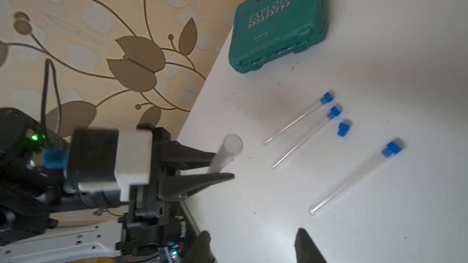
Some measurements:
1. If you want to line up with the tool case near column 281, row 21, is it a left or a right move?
Right
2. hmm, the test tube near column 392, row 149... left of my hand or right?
Right
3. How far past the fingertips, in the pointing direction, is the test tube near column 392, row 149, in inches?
6.8 in
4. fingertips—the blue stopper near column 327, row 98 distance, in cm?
31.3 cm
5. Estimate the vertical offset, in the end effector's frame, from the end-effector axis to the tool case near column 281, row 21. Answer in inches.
4.0 in up
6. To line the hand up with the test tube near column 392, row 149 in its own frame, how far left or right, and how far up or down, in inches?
7.9 in right / 2.1 in down
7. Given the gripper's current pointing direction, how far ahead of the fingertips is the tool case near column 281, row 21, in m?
0.408 m
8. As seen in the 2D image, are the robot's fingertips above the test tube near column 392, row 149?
No
